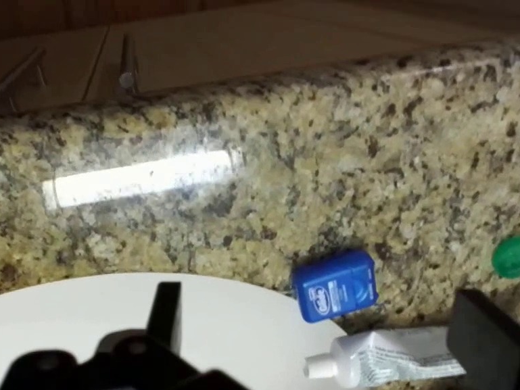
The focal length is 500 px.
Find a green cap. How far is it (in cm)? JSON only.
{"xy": [516, 257], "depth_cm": 34.9}
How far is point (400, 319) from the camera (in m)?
0.364
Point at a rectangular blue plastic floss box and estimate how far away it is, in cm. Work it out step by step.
Location: (333, 282)
Edge pixels: (297, 298), (373, 274)
Apparent span = √((373 - 297)² + (298 - 274)²) = 80 px
True span ≈ 5.1 cm
Distance = focal length × true span / apparent span = 500 × 5.1 / 80 = 31.9 cm
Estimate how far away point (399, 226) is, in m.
0.322
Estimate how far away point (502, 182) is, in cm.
31.8
